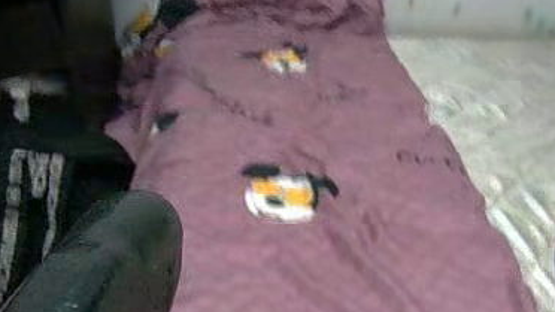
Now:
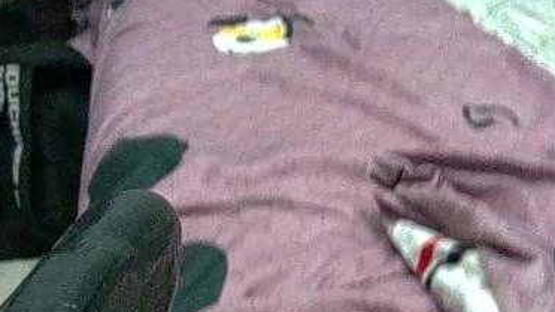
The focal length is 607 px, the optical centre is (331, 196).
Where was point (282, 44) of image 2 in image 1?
[307, 214]
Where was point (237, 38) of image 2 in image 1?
[267, 197]
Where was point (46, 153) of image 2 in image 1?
hidden
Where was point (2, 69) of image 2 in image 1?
[47, 158]
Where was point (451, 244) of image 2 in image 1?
out of view
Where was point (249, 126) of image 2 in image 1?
out of view
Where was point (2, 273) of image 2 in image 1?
out of view
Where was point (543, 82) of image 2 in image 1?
out of view
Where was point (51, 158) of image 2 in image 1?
hidden
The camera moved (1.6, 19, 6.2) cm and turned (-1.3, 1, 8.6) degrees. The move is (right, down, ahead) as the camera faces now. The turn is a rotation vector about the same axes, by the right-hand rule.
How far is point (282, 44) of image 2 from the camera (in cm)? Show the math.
In image 1: (307, 214)
Lens distortion: small
With the camera's turn undone = (307, 214) rotated by (1.3, -1, -8.6) degrees = (298, 204)
Parallax in y = 204 - 44 = 160 px
Pixels from centre = 204 - 196 = 8 px
Depth = (focal length · move down - pixels from centre · move ahead) / parallax = (607 · 19 - 8 · 6.2) / 160 = (11533 - 49.6) / 160 = 11483.4 / 160 = 71.8 cm
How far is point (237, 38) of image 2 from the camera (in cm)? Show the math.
In image 1: (267, 197)
Lens distortion: small
With the camera's turn undone = (267, 197) rotated by (1.3, -1, -8.6) degrees = (256, 194)
Parallax in y = 194 - 38 = 156 px
Pixels from centre = 194 - 196 = -2 px
Depth = (focal length · move down - pixels from centre · move ahead) / parallax = (607 · 19 - (-2) · 6.2) / 156 = (11533 - (-12.4)) / 156 = 11545.4 / 156 = 74.0 cm
